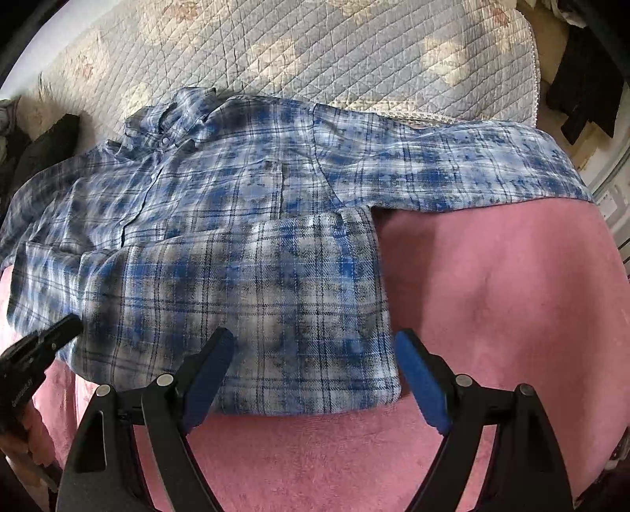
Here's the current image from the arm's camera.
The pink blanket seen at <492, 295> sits 15.5 centimeters from the camera.
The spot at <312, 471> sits 11.8 centimeters from the camera.
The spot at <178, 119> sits 26.7 centimeters from the camera.
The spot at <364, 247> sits 14.4 centimeters from the camera.
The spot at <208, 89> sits 25.0 centimeters from the camera.
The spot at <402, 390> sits 14.0 centimeters from the camera.
